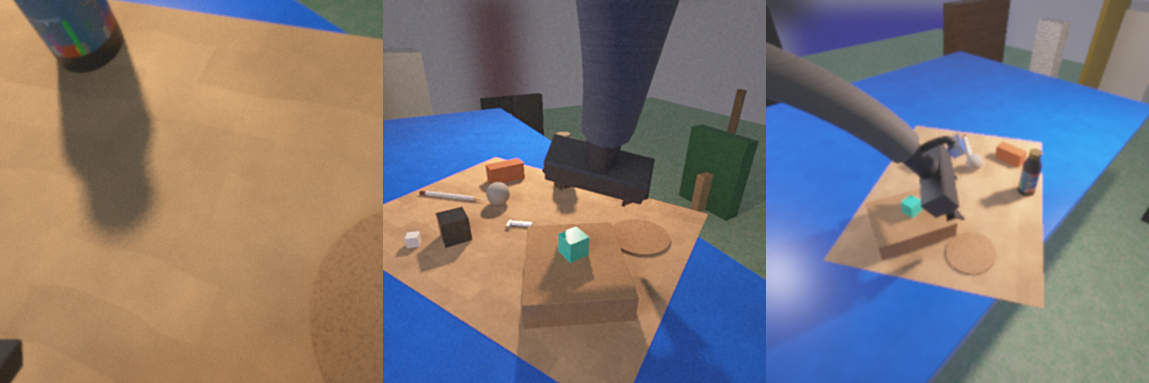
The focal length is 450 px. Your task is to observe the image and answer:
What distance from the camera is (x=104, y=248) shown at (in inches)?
8.94

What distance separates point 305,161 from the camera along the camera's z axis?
0.730 feet

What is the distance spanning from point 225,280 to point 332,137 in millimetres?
91

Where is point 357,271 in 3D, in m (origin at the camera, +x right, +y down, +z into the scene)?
(0.072, 0.034, 0.193)

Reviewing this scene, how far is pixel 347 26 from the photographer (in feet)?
4.315

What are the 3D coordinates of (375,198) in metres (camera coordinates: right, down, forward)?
(0.087, 0.003, 0.208)

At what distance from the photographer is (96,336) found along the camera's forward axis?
0.692ft

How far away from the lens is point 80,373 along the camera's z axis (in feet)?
0.676

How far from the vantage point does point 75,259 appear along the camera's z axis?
228mm

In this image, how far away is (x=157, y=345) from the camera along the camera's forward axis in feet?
0.668

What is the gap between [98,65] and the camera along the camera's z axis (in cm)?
27.3

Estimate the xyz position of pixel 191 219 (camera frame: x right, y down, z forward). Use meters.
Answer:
(0.000, 0.014, 0.223)

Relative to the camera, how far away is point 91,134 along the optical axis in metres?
0.257
